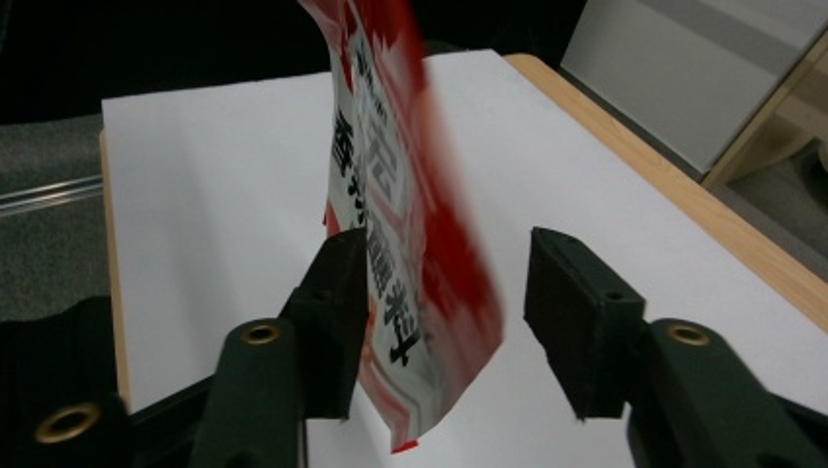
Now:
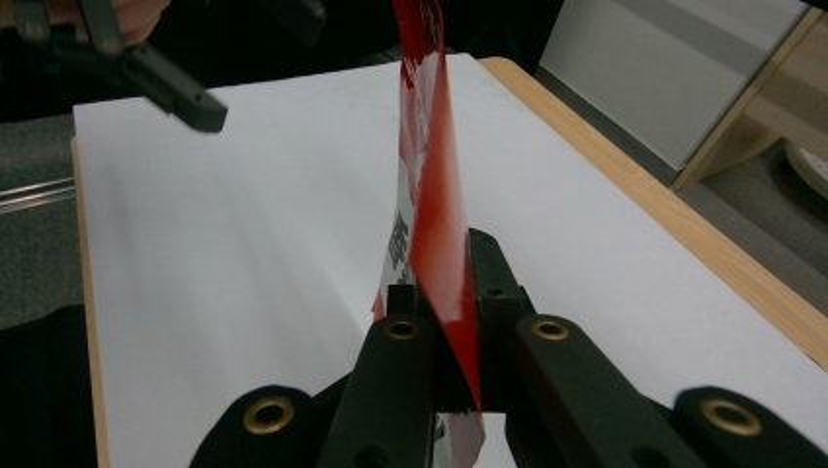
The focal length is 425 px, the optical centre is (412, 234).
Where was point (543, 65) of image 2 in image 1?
[564, 66]
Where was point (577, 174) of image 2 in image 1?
[608, 171]
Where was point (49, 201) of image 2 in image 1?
[75, 199]
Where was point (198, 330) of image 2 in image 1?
[223, 323]
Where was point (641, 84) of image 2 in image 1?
[665, 85]
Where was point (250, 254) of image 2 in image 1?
[276, 248]
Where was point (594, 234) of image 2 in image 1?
[628, 233]
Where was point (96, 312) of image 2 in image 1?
[123, 304]
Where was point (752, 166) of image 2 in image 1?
[782, 170]
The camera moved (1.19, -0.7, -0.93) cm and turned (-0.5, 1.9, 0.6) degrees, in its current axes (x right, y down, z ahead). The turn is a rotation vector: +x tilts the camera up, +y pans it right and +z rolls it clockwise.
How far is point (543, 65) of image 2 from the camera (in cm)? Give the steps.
Match in image 1: (564, 66)
Lens distortion: small
Without the rotation = (564, 66) rotated by (0.5, -1.9, -0.6) degrees = (547, 62)
Parallax in x = 547 - 543 = 4 px, too small to triangulate
Depth by eye ≈ 171.7 cm
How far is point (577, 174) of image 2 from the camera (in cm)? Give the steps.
Match in image 1: (608, 171)
Lens distortion: small
Without the rotation = (608, 171) rotated by (0.5, -1.9, -0.6) degrees = (591, 166)
Parallax in x = 591 - 577 = 14 px
Pixels from centre = 591 - 412 = 179 px
Depth = (focal length · move right - pixels from centre · move ahead) / parallax = (425 · 1.19 - 179 · (-0.93)) / 14 = (505.75 - (-166.47)) / 14 = 672.22 / 14 = 48.0 cm
